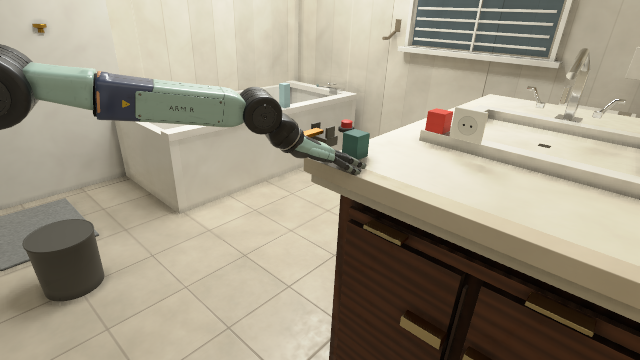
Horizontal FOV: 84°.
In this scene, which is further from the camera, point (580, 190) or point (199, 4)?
point (199, 4)

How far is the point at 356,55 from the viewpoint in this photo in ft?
11.146

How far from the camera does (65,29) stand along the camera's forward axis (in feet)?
7.345

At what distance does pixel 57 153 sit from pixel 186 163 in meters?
0.964

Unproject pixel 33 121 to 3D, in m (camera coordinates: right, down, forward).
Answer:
(-1.827, -0.373, 2.263)

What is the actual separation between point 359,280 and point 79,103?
2.392 feet

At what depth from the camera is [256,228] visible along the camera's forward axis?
2.197 meters

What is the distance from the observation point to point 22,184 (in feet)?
7.618

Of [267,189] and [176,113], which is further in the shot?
[267,189]

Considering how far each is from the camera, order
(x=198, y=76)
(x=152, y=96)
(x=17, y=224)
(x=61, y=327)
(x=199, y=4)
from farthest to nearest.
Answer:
(x=198, y=76) → (x=199, y=4) → (x=17, y=224) → (x=61, y=327) → (x=152, y=96)

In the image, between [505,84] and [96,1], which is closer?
[96,1]

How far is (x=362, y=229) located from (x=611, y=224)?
0.493 metres

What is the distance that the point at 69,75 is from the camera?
1.635 feet

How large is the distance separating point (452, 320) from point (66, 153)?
2.681m

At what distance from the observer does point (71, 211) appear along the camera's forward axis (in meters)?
2.267

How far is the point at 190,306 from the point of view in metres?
1.602

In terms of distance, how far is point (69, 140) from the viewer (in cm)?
244.3

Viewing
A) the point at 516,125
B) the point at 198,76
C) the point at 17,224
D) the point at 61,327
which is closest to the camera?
the point at 516,125

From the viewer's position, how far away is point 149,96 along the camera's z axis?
548 millimetres

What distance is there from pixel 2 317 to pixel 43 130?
129.8cm

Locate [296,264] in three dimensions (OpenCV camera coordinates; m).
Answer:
(-0.126, 0.452, 1.897)

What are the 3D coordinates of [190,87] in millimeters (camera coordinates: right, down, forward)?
(-215, -154, 589)

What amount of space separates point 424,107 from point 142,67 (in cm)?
232.0
